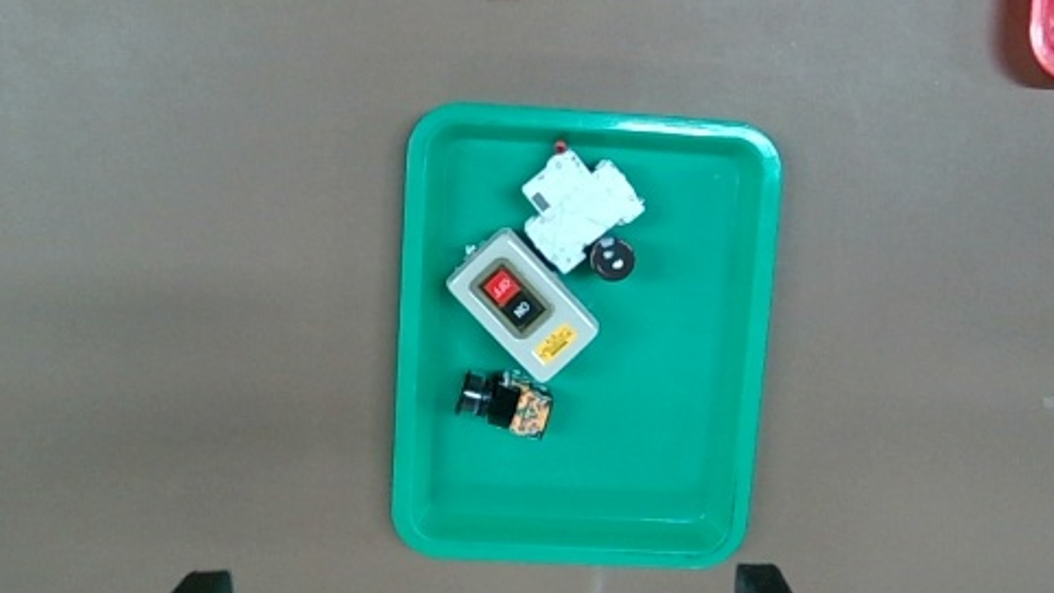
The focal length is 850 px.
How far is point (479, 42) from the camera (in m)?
0.597
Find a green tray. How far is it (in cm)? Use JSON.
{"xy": [639, 473], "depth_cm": 64.8}
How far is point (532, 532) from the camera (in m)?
0.637
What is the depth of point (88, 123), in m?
0.591
